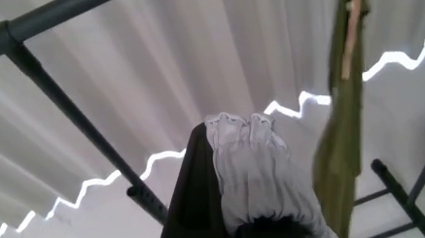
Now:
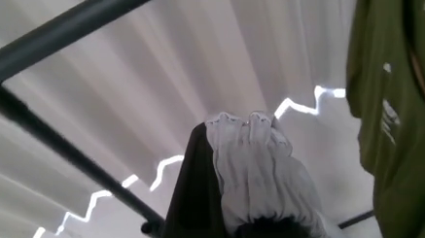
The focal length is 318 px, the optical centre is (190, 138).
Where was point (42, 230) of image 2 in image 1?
[32, 214]
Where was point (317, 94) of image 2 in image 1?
[301, 99]
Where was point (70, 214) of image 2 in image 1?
[61, 199]
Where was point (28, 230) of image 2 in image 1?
[19, 213]
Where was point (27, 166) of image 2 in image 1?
[24, 148]
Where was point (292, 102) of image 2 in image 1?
[278, 105]
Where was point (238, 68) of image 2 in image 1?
[229, 69]
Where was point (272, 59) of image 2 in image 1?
[261, 63]
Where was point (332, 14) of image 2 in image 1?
[316, 24]
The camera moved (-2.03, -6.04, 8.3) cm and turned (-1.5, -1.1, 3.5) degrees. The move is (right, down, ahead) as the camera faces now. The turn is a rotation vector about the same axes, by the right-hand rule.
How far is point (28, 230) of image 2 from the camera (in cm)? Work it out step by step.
Same point in image 1: (19, 213)
Lens distortion: small
Without the rotation = (19, 213) rotated by (1.5, 1.1, -3.5) degrees = (32, 213)
Parallax in y = 213 - 230 = -17 px
Pixels from centre = 213 - 138 = 75 px
Depth = (focal length * move down - pixels from centre * move ahead) / parallax = (318 * (-6.04) - 75 * 8.3) / (-17) = (-1920.72 - 622.5) / (-17) = -2543.22 / (-17) = 149.6 cm
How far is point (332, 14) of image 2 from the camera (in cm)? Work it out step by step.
Same point in image 1: (316, 24)
Lens distortion: small
Without the rotation = (316, 24) rotated by (1.5, 1.1, -3.5) degrees = (317, 6)
Parallax in x = 317 - 332 = -15 px
Pixels from centre = 317 - 190 = 127 px
Depth = (focal length * move right - pixels from centre * move ahead) / parallax = (318 * (-2.03) - 127 * 8.3) / (-15) = (-645.54 - 1054.1) / (-15) = -1699.64 / (-15) = 113.3 cm
